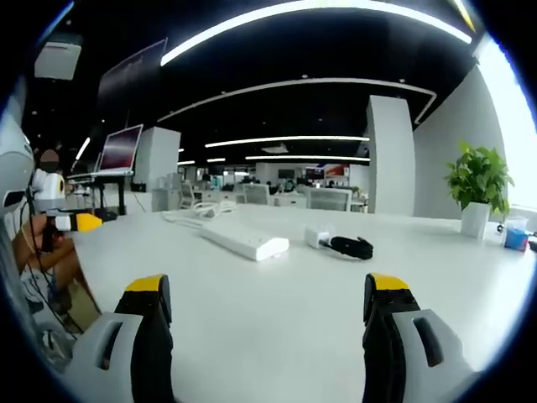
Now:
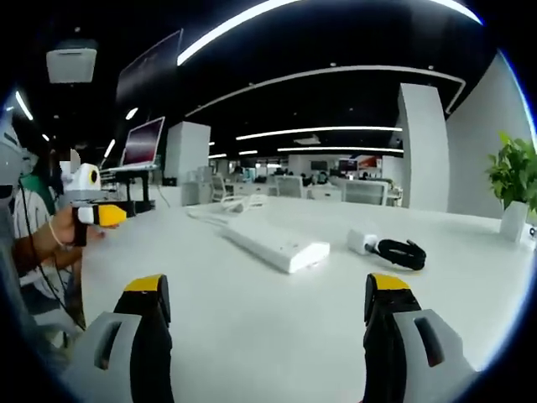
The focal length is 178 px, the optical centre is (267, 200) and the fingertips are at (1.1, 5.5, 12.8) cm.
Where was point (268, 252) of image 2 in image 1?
[239, 246]
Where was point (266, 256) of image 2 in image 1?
[238, 249]
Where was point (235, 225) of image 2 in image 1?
[210, 227]
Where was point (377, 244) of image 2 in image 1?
[330, 240]
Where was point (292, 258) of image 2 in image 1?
[258, 248]
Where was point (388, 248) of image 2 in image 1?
[340, 243]
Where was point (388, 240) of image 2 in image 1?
[340, 237]
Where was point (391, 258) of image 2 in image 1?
[341, 250]
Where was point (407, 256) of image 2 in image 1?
[356, 248]
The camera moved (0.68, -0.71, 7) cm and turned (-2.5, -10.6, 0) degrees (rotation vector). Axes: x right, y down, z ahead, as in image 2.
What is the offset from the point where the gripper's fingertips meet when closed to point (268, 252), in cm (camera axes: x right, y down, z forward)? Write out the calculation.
In image 1: (239, 246)
Lens distortion: small
Corrected for the turn = (239, 246) rotated by (2.5, 10.6, 0) degrees = (272, 237)
Shift in y = 237 - 252 = -15 px
Pixels from centre = 237 - 200 = 37 px
Depth = (focal length · move down - pixels from centre · move ahead) / shift = (178 · (-0.71) - 37 · 7) / (-15) = (-126.38 - 259) / (-15) = -385.38 / (-15) = 25.7 cm
Right of the camera ≈ 0.1 cm
Down from the camera ≈ 7.7 cm
From the fingertips = (right, down, depth) - fingertips = (0.1, 7.7, 25.7) - (1.1, 5.5, 12.8) = (-1.0, 2.2, 12.9) cm
Between the fingers? no
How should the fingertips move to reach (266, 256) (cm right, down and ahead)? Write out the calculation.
In image 1: (238, 249)
Lens distortion: small
Corrected for the turn = (238, 249) rotated by (2.5, 10.6, 0) degrees = (271, 240)
Shift in y = 240 - 256 = -16 px
Pixels from centre = 240 - 200 = 40 px
Depth = (focal length · move down - pixels from centre · move ahead) / shift = (178 · (-0.71) - 40 · 7) / (-16) = (-126.38 - 280) / (-16) = -406.38 / (-16) = 25.4 cm
Right of the camera ≈ -0.1 cm
Down from the camera ≈ 8.3 cm
From the fingertips = (right, down, depth) - fingertips = (-0.1, 8.3, 25.4) - (1.1, 5.5, 12.8) = (-1.2, 2.8, 12.6) cm
Between the fingers? no
